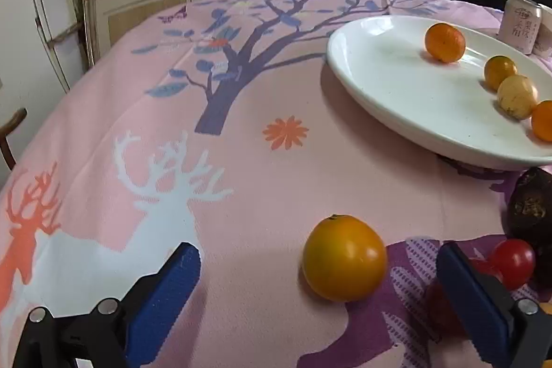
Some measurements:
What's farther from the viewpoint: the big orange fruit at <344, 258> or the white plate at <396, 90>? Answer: white plate
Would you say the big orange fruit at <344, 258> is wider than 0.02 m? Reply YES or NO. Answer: YES.
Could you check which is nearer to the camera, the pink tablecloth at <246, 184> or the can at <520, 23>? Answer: pink tablecloth
